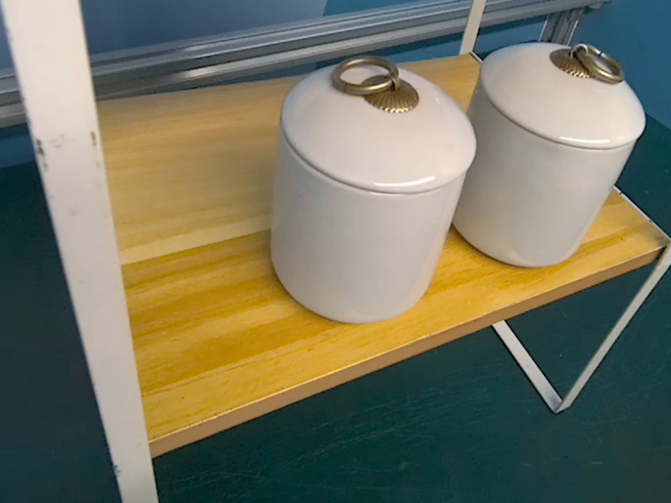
> Jaw opening for the white canister at (374,140)? (Unit: millimetres)
66
> what length is the white canister at (374,140)
(Unit: millimetres)
95
> At what distance from the camera does the white canister at (374,140) appear? (Unit: millimetres)
202
